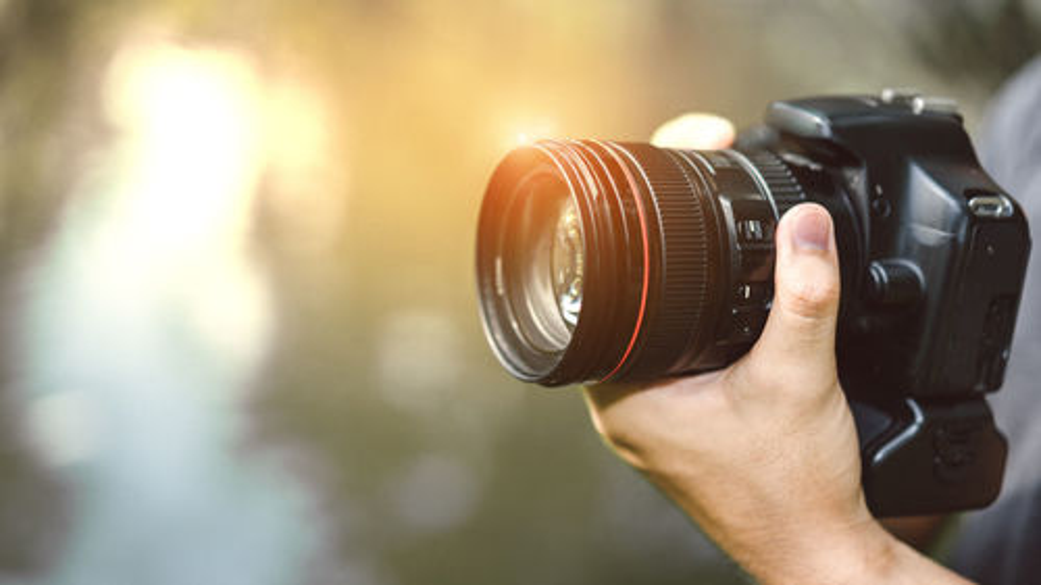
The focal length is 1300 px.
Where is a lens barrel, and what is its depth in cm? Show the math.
Pixel: (627, 257)
Edges: (477, 286), (802, 198)
Size in pixels = √((802 - 477)² + (286 - 198)²) = 337 px
True size ≈ 10.9 cm
Distance = focal length · true size / size in pixels = 1300 · 10.9 / 337 = 42.0 cm
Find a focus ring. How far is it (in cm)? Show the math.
Pixel: (673, 261)
Edges: (671, 369), (673, 157)
Size in pixels = √((673 - 671)² + (369 - 157)²) = 212 px
True size ≈ 6.8 cm
Distance = focal length · true size / size in pixels = 1300 · 6.8 / 212 = 41.7 cm
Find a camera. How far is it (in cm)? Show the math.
Pixel: (711, 273)
Edges: (481, 219), (1014, 315)
Size in pixels = √((1014 - 481)² + (315 - 219)²) = 542 px
True size ≈ 18.2 cm
Distance = focal length · true size / size in pixels = 1300 · 18.2 / 542 = 43.7 cm
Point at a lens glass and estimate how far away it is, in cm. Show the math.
Pixel: (544, 263)
Edges: (544, 173), (546, 350)
Size in pixels = √((546 - 544)² + (350 - 173)²) = 177 px
True size ≈ 6.1 cm
Distance = focal length · true size / size in pixels = 1300 · 6.1 / 177 = 44.8 cm
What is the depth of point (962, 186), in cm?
43.0
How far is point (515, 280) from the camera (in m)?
0.458
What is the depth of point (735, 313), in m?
0.423
